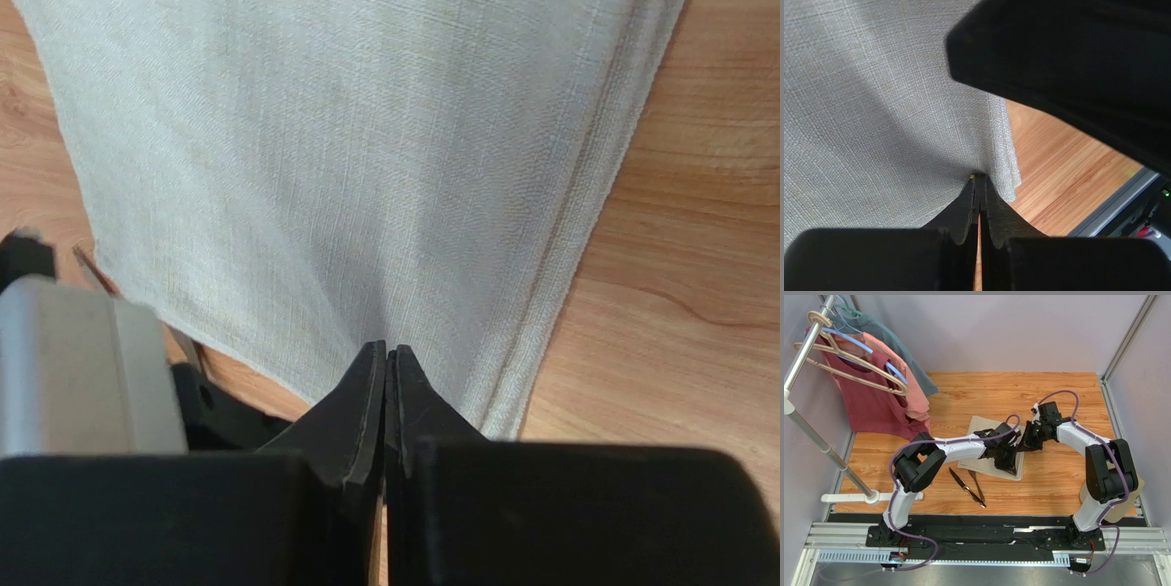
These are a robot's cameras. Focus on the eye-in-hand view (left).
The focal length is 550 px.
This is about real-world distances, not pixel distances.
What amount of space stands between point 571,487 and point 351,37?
0.153 m

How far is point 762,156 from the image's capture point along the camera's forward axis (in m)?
0.117

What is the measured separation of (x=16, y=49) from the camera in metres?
0.261

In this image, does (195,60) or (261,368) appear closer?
(195,60)

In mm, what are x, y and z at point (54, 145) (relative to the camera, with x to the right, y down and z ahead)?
(-182, -80, 289)

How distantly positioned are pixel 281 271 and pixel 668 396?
0.500 feet

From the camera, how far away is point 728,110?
0.116 meters

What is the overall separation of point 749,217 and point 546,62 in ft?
0.194

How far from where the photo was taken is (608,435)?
17.9 centimetres

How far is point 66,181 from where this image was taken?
11.88 inches

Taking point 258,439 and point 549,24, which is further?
point 258,439

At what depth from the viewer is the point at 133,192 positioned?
267mm

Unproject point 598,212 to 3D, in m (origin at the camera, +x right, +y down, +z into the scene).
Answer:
(0.055, -0.021, 0.143)

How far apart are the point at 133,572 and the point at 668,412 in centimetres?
16.5

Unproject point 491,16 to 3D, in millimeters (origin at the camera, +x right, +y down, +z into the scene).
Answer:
(25, -68, 133)

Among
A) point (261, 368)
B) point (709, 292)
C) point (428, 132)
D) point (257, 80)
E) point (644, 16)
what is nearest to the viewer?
point (644, 16)

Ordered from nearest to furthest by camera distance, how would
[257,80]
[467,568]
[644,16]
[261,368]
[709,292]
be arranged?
[467,568]
[644,16]
[709,292]
[257,80]
[261,368]

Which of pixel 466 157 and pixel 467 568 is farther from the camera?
pixel 466 157

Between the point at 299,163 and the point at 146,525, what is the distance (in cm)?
17.4

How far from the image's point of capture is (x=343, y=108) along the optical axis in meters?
0.172

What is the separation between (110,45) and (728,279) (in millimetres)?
238

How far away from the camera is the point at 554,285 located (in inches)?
6.37

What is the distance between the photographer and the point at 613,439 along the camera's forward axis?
178mm
